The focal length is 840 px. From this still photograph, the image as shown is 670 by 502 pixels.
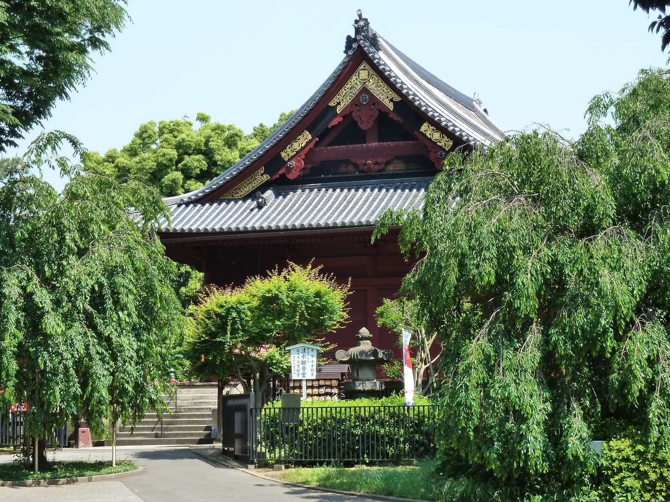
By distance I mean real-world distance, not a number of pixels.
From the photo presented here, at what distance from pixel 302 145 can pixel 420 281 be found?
502 inches

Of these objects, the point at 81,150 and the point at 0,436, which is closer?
the point at 81,150

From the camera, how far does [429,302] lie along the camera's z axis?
12432mm

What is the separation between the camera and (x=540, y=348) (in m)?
11.0

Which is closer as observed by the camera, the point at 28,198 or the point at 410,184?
the point at 28,198

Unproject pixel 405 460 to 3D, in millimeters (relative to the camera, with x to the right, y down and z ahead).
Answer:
(1287, 3840, 15386)

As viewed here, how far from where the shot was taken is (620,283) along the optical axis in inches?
417

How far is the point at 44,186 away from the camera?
14538 millimetres

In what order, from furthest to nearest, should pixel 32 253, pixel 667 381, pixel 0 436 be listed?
pixel 0 436 > pixel 32 253 > pixel 667 381

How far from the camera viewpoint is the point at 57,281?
14.3 metres

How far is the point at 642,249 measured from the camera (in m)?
11.0

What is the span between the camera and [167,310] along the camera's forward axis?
1553 centimetres

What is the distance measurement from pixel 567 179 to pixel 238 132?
102 feet

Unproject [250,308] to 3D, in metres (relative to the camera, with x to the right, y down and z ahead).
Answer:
(-1.86, 1.26, 18.38)

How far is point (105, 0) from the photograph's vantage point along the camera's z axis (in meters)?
15.6

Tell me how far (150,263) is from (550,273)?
284 inches

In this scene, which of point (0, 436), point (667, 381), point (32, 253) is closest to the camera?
point (667, 381)

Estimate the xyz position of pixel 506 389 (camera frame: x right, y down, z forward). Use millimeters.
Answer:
(2163, 1740, 10599)

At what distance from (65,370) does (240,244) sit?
9.77m

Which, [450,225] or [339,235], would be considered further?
[339,235]

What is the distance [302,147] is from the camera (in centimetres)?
2443

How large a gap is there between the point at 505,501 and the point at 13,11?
10.9m

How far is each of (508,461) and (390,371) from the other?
9.08m
